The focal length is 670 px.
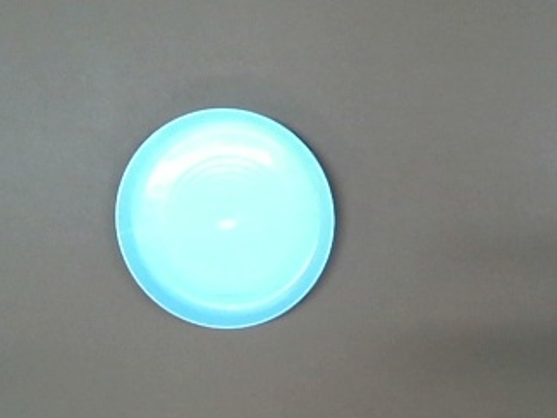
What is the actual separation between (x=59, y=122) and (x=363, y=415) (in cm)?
37.0

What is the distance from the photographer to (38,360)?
0.616m

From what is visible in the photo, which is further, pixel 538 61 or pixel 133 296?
pixel 133 296

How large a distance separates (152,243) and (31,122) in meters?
0.146

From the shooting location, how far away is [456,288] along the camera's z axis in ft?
1.871

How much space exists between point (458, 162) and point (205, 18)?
247 millimetres

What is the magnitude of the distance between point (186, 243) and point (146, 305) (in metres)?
0.068

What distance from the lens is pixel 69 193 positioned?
0.609 metres

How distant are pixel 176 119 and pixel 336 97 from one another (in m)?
0.136

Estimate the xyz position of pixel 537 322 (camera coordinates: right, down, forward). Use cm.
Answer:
(22.8, 9.9, 56.2)

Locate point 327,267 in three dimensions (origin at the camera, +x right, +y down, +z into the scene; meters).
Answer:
(0.043, 0.052, 0.583)

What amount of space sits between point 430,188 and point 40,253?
349mm

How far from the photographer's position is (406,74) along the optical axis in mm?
572

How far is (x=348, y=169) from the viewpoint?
1.901ft

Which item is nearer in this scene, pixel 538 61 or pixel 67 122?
pixel 538 61

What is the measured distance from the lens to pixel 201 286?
1.946ft

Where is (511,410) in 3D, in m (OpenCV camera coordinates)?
(0.209, 0.180, 0.566)

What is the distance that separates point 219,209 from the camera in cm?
58.9

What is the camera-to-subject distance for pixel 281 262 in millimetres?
581

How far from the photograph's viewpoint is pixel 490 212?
56.6 centimetres
